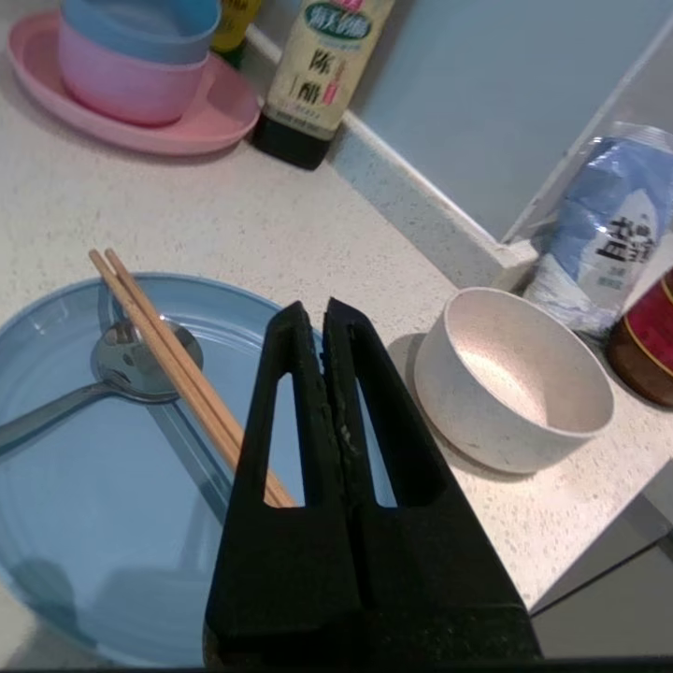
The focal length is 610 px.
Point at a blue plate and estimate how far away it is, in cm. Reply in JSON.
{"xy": [94, 506], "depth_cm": 24.4}
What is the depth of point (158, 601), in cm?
22.6
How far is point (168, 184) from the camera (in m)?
0.427
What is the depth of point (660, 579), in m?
0.488
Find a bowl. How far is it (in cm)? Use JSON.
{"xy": [510, 379], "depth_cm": 40.3}
